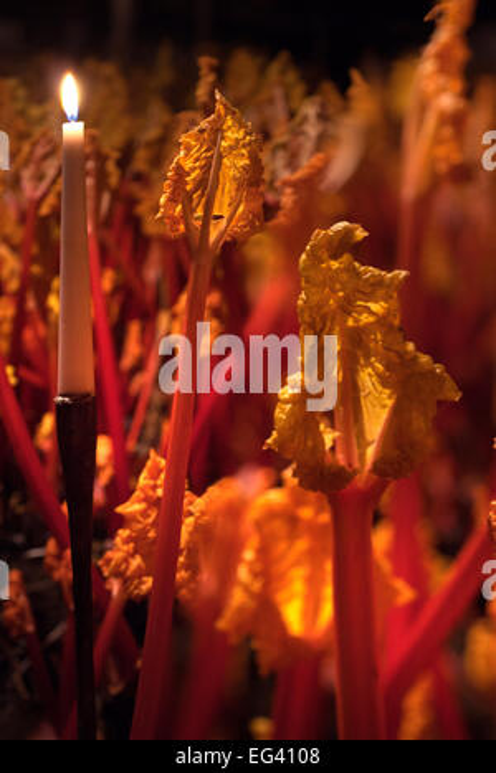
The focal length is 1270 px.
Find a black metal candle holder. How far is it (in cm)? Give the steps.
Pixel: (81, 537)
Edge pixels: (75, 395), (88, 739)
Apparent size = √((88 − 75)² + (739 − 395)²) = 344 px
True size ≈ 24.0 cm
Distance = focal length × true size ÷ apparent size = 1270 × 24.0 ÷ 344 = 88.6 cm
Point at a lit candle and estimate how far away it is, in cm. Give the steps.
Pixel: (75, 260)
Edge pixels: (68, 75), (75, 392)
Apparent size = √((75 − 68)² + (392 − 75)²) = 317 px
True size ≈ 21.6 cm
Distance = focal length × true size ÷ apparent size = 1270 × 21.6 ÷ 317 = 86.5 cm
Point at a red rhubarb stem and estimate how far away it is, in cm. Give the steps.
Pixel: (169, 532)
Edge pixels: (146, 737), (202, 255)
Apparent size = √((202 − 146)² + (737 − 255)²) = 485 px
True size ≈ 36.1 cm
Distance = focal length × true size ÷ apparent size = 1270 × 36.1 ÷ 485 = 94.5 cm
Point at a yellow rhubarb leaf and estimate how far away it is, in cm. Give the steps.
Pixel: (364, 372)
Edge pixels: (348, 223), (364, 471)
Apparent size = √((364 − 348)² + (471 − 223)²) = 249 px
True size ≈ 17.8 cm
Distance = focal length × true size ÷ apparent size = 1270 × 17.8 ÷ 249 = 90.8 cm
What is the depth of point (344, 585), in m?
0.98
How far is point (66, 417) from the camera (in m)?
0.86
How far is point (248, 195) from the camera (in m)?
0.92
